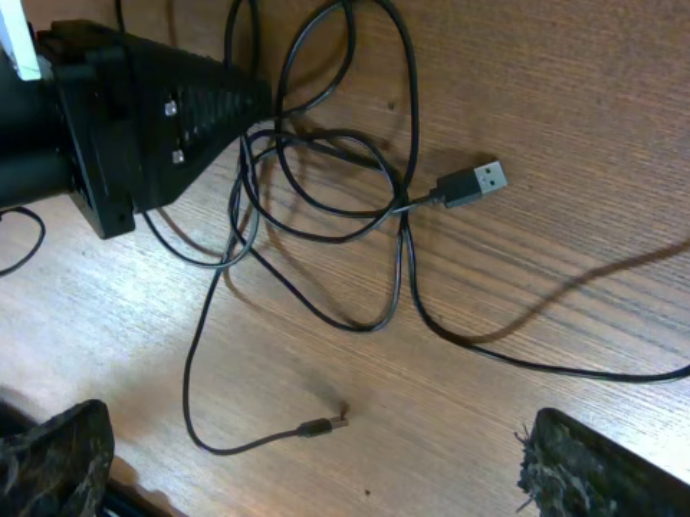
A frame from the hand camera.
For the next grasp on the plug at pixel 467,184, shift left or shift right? right
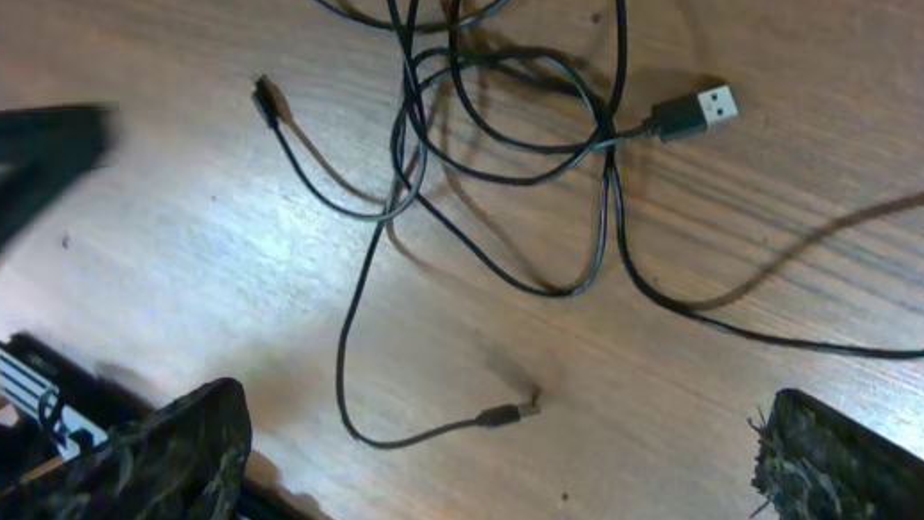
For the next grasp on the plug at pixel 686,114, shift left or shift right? right
